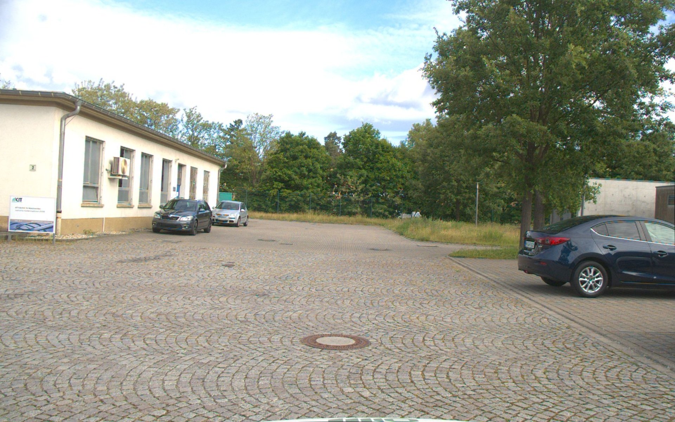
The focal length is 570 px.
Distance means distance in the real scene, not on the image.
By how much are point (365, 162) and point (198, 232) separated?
4461cm

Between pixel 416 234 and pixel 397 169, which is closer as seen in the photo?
pixel 416 234

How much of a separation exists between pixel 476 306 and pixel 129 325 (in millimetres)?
5200

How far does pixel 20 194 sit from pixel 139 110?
2052 inches

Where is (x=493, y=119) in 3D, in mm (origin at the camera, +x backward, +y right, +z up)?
(-17412, 4606, 2585)

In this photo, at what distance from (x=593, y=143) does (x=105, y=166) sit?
17.0 metres

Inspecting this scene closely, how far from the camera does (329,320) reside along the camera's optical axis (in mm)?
7457

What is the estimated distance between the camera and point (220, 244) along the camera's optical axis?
19423 millimetres

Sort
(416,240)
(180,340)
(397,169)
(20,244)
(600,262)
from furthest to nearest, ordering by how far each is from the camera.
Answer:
(397,169)
(416,240)
(20,244)
(600,262)
(180,340)

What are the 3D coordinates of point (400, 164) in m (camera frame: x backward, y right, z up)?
(-67.33, 6.80, 4.92)

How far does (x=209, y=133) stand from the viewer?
228 feet

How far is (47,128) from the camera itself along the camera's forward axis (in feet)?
56.8

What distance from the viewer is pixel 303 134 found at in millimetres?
71209

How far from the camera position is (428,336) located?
21.8 feet

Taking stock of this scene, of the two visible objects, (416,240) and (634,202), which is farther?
(634,202)

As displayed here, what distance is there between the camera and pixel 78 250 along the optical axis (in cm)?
1472

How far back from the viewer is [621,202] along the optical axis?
4443 cm

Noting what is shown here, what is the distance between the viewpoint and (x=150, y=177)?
87.3 ft

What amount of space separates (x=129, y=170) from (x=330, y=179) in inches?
1906

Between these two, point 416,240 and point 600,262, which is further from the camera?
point 416,240

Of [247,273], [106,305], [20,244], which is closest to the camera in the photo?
[106,305]

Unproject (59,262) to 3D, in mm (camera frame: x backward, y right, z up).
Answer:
(-12433, -6205, -1137)

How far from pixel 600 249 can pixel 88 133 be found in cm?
1684
